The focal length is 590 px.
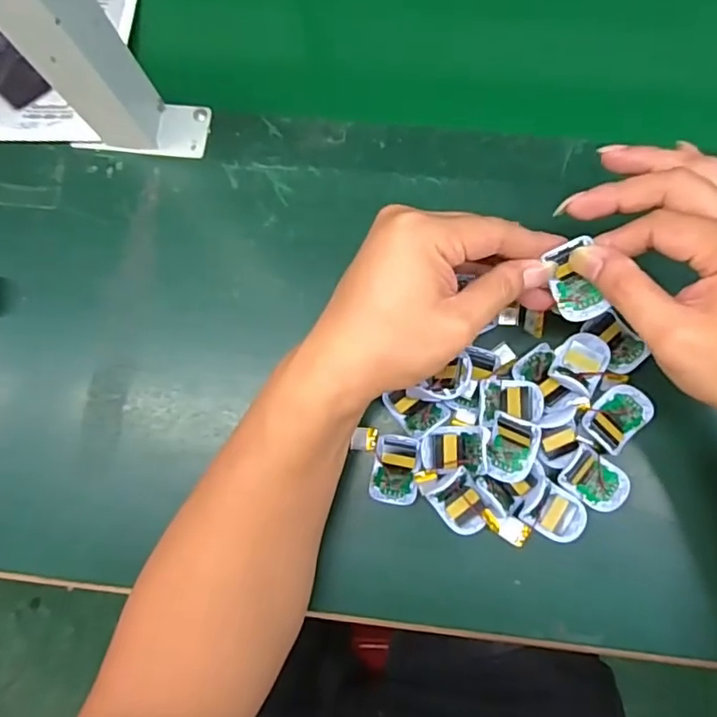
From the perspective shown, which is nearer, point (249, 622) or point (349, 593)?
point (249, 622)

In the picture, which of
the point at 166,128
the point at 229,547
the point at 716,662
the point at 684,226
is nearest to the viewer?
the point at 684,226

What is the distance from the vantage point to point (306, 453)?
304mm

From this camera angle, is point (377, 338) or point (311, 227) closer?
point (377, 338)

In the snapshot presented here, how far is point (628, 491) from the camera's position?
36.0 centimetres

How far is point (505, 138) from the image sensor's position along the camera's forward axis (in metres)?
0.410

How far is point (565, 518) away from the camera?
1.201 feet

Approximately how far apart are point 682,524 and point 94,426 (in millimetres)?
386

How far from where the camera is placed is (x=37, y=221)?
1.406ft

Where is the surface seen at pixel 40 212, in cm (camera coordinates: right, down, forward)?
(-22.6, -10.4, 42.9)

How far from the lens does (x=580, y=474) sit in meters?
0.370

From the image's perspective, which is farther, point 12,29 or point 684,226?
point 12,29

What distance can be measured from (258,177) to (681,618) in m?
0.398

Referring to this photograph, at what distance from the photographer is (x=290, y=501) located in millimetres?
313

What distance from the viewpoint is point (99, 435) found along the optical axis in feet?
1.320

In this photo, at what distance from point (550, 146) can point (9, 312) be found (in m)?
0.396

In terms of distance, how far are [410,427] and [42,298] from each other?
272mm

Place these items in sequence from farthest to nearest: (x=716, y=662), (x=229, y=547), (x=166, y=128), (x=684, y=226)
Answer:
(x=166, y=128) > (x=716, y=662) > (x=229, y=547) > (x=684, y=226)

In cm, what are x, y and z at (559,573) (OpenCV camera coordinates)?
(12.4, 13.3, 36.1)

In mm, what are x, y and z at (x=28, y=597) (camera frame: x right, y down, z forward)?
(-626, 453, 1150)

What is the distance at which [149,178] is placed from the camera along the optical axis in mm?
429

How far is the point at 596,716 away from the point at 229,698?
33.3 cm

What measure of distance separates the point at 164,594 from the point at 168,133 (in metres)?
0.310
